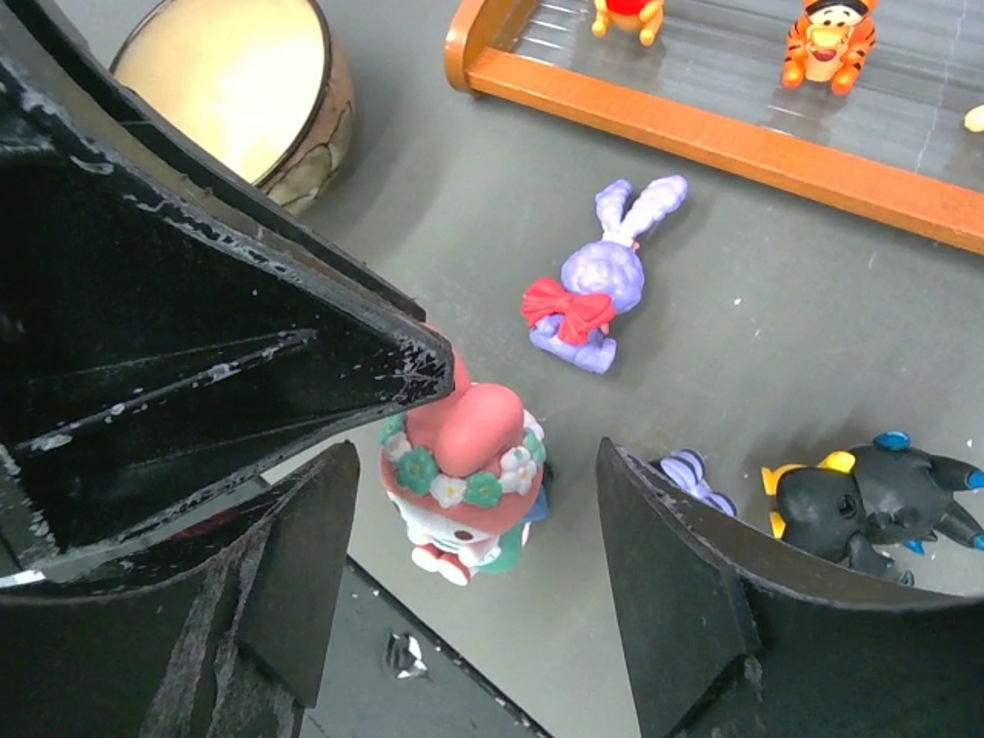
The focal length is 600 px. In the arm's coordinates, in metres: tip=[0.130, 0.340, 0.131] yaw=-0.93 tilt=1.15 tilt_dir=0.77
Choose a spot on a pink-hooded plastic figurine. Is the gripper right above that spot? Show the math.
Pink-hooded plastic figurine: pixel (463, 460)
Going straight down, the gripper lands at: (476, 455)
Error right in the picture ≈ 0.000 m
Error up in the picture ≈ -0.003 m
Picture right, in the arm's axes = (cos(yaw), sin(yaw)) = (cos(-0.93), sin(-0.93)) = (0.598, -0.802)
Picture up, in the arm's axes = (-sin(yaw), cos(yaw)) = (0.802, 0.598)
Move = error right * picture right + error up * picture up = 0.000 * (0.598, -0.802) + (-0.003) * (0.802, 0.598) = (-0.002, -0.002) m
Target = tip + move = (0.130, 0.340) + (-0.002, -0.002) = (0.128, 0.338) m
Length of the move = sqrt((-0.002)^2 + (-0.002)^2) = 0.003 m
Lined up (within 0.02 m)? 0.003 < 0.02, so yes
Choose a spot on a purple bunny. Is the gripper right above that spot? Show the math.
Purple bunny: pixel (603, 275)
Going straight down, the gripper lands at: (476, 455)
Error right in the picture ≈ 0.026 m
Error up in the picture ≈ 0.082 m
Picture right, in the arm's axes = (cos(yaw), sin(yaw)) = (cos(-0.93), sin(-0.93)) = (0.598, -0.802)
Picture up, in the arm's axes = (-sin(yaw), cos(yaw)) = (0.802, 0.598)
Move = error right * picture right + error up * picture up = 0.026 * (0.598, -0.802) + 0.082 * (0.802, 0.598) = (0.081, 0.028) m
Target = tip + move = (0.130, 0.340) + (0.081, 0.028) = (0.211, 0.368) m
Length of the move = sqrt(0.081^2 + 0.028^2) = 0.086 m
Lined up (within 0.02 m)? 0.086 >= 0.02, so no
